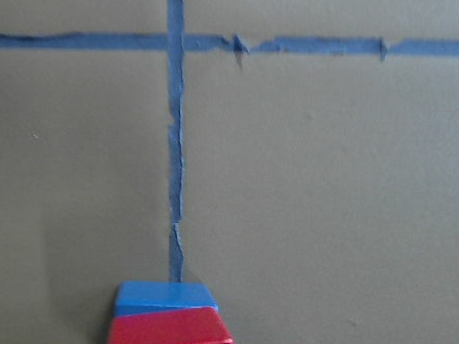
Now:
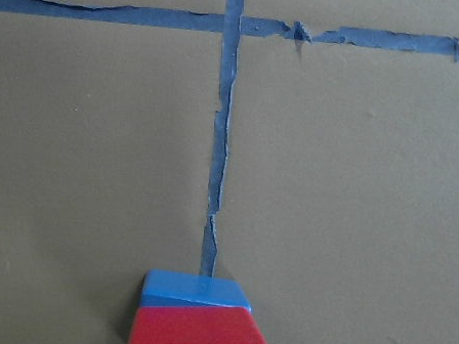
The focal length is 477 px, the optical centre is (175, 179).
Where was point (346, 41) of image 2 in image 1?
[282, 49]
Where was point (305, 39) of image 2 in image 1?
[244, 51]
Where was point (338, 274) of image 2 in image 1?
[296, 266]
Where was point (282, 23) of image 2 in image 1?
[221, 37]
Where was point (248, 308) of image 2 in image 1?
[215, 307]
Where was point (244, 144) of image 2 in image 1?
[197, 154]
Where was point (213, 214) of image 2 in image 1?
[176, 223]
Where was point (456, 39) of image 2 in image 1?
[381, 39]
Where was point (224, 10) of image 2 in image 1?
[166, 30]
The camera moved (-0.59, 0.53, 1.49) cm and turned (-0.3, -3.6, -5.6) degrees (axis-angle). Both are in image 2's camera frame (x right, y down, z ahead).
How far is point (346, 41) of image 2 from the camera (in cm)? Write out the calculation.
Same point in image 1: (282, 49)
Lens distortion: small
Without the rotation = (282, 49) rotated by (0.3, 3.6, 5.6) degrees = (327, 57)
Parallax in x = 327 - 346 = -19 px
Pixels from centre = 327 - 175 = 152 px
Depth = (focal length × move right - pixels from centre × move ahead) / parallax = (477 × (-0.59) - 152 × 1.49) / (-19) = (-281.43 - 226.48) / (-19) = -507.91 / (-19) = 26.7 cm
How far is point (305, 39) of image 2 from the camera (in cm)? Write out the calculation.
Same point in image 1: (244, 51)
Lens distortion: small
Without the rotation = (244, 51) rotated by (0.3, 3.6, 5.6) degrees = (288, 56)
Parallax in x = 288 - 305 = -17 px
Pixels from centre = 288 - 175 = 113 px
Depth = (focal length × move right - pixels from centre × move ahead) / parallax = (477 × (-0.59) - 113 × 1.49) / (-17) = (-281.43 - 168.37) / (-17) = -449.8 / (-17) = 26.5 cm
